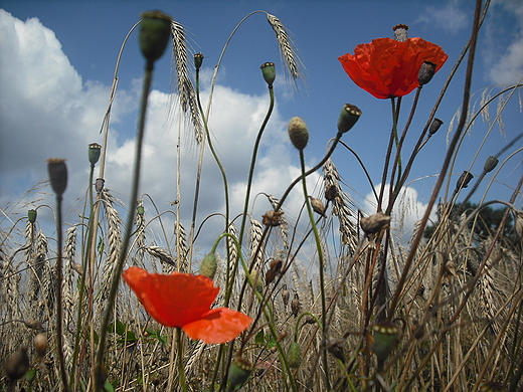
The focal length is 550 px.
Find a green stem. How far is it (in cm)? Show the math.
Location: (320, 266)
Edge pixels: (302, 150), (330, 389)
Apparent size = √((330 − 302)² + (389 − 150)²) = 241 px
Actual size ≈ 12.2 cm
Depth = focal length × actual size / apparent size = 550 × 12.2 / 241 = 27.8 cm
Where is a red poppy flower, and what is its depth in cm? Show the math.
Location: (186, 305)
Edge pixels: (124, 273), (242, 331)
Apparent size = √((242 − 124)² + (331 − 273)²) = 131 px
Actual size ≈ 6.3 cm
Depth = focal length × actual size / apparent size = 550 × 6.3 / 131 = 26.5 cm
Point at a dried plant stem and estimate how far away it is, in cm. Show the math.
Location: (129, 227)
Edge pixels: (96, 390), (153, 61)
Apparent size = √((153 − 96)² + (390 − 61)²) = 334 px
Actual size ≈ 11.6 cm
Depth = focal length × actual size / apparent size = 550 × 11.6 / 334 = 19.1 cm
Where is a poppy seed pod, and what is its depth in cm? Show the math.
Location: (154, 34)
Edge pixels: (151, 62), (157, 11)
Apparent size = √((157 − 151)² + (62 − 11)²) = 51 px
Actual size ≈ 1.8 cm
Depth = focal length × actual size / apparent size = 550 × 1.8 / 51 = 19.4 cm
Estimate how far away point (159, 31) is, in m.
0.189
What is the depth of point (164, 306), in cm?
25.9
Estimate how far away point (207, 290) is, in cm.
26.7
